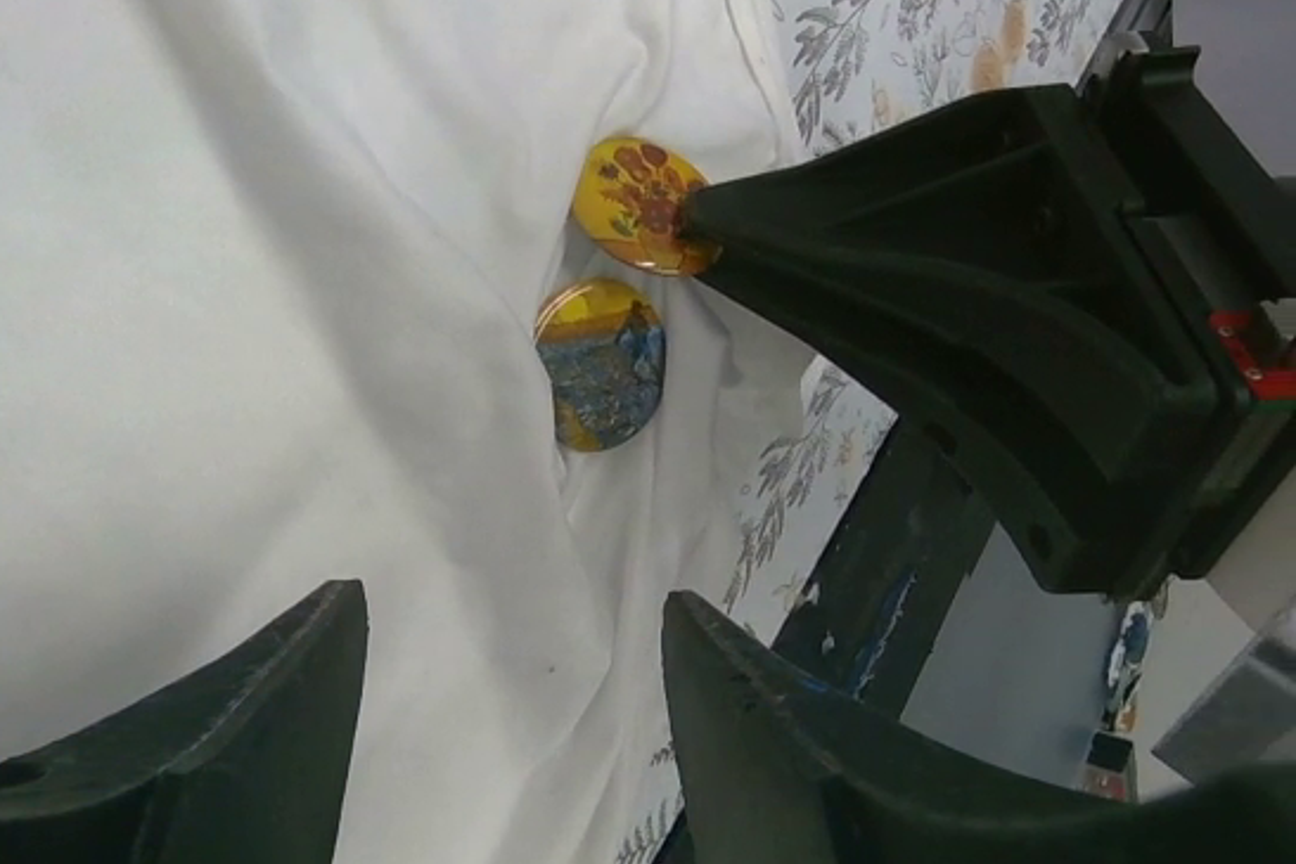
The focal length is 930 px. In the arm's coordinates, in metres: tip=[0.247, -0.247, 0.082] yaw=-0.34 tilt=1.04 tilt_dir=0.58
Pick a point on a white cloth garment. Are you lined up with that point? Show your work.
White cloth garment: pixel (176, 242)
Where the gripper would land if lowered vertically: (298, 553)
Error right in the picture ≈ -0.025 m
Error up in the picture ≈ 0.060 m
Picture right, in the arm's axes = (cos(yaw), sin(yaw)) = (cos(-0.34), sin(-0.34)) = (0.943, -0.333)
Picture up, in the arm's axes = (-sin(yaw), cos(yaw)) = (0.333, 0.943)
Move = error right · picture right + error up · picture up = -0.025 · (0.943, -0.333) + 0.060 · (0.333, 0.943) = (-0.004, 0.065) m
New position = tip + move = (0.247, -0.247) + (-0.004, 0.065) = (0.243, -0.182) m
Length of the move = √((-0.004)² + 0.065²) = 0.065 m
Lined up (within 0.02 m)? 0.065 ≥ 0.02, so no
